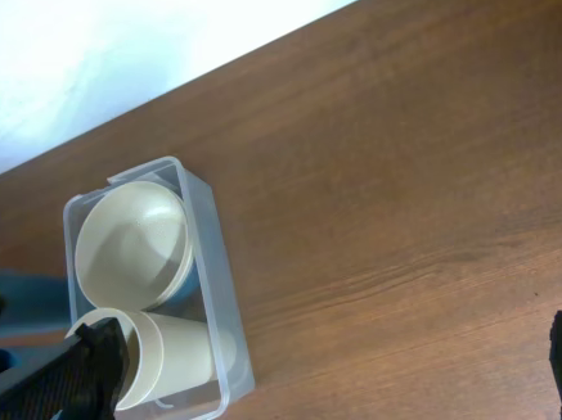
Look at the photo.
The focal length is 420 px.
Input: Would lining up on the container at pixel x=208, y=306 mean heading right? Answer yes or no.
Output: no
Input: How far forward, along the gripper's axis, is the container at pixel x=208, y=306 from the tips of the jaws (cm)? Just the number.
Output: 29.8
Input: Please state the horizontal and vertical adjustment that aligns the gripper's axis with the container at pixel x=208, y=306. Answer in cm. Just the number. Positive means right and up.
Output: (-13.5, -24.6)
